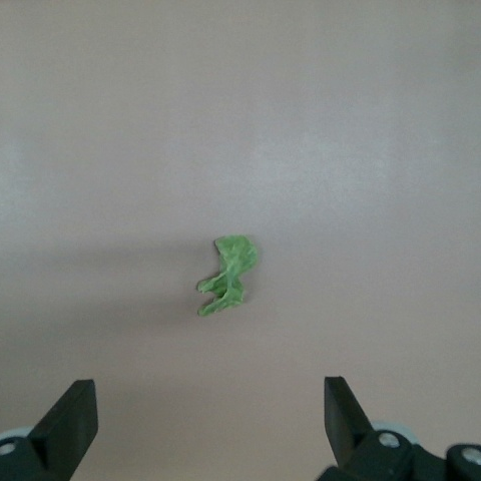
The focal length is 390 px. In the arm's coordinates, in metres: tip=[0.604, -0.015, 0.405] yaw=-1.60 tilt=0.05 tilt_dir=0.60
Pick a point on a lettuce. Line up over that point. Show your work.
Lettuce: pixel (229, 276)
Spot straight below the gripper: (234, 261)
Gap right in the picture ≈ -0.007 m
Gap up in the picture ≈ -0.021 m
Picture right, in the arm's axes = (cos(yaw), sin(yaw)) = (cos(-1.60), sin(-1.60)) = (-0.029, -1.000)
Picture up, in the arm's axes = (-sin(yaw), cos(yaw)) = (1.000, -0.029)
Move = gap right · picture right + gap up · picture up = -0.007 · (-0.029, -1.000) + (-0.021) · (1.000, -0.029) = (-0.021, 0.008) m
New position = tip + move = (0.604, -0.015) + (-0.021, 0.008) = (0.583, -0.007) m
Length of the move = √((-0.021)² + 0.008²) = 0.022 m
Already lined up (within 0.02 m)? 0.022 ≥ 0.02, so no
